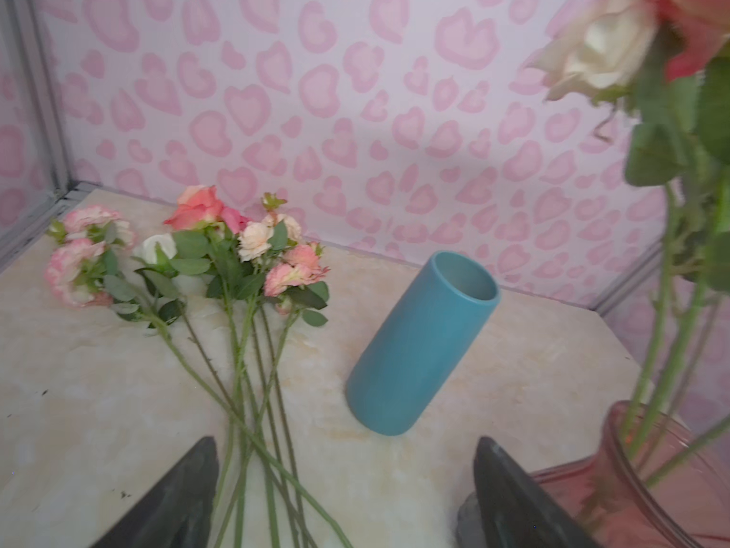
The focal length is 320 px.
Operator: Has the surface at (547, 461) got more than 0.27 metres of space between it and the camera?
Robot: Yes
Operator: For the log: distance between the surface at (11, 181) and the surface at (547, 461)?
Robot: 0.869 metres
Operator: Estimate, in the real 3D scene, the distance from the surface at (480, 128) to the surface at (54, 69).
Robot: 0.677 metres
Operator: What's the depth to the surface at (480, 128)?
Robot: 0.571 metres
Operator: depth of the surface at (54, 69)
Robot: 0.445 metres
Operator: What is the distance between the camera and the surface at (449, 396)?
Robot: 0.480 metres
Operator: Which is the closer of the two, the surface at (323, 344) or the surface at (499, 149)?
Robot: The surface at (323, 344)
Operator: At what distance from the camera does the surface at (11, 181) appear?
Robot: 0.445 metres
